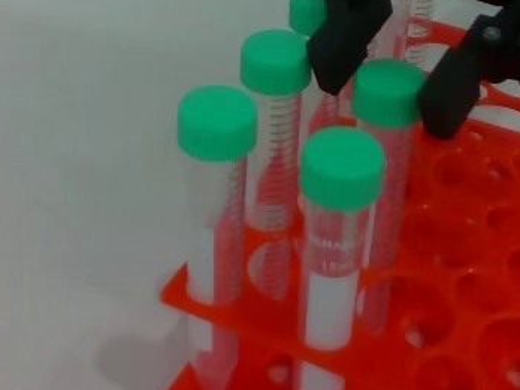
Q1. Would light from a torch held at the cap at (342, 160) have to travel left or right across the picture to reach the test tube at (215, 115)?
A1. Left

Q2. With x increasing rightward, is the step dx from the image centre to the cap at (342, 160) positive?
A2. Yes

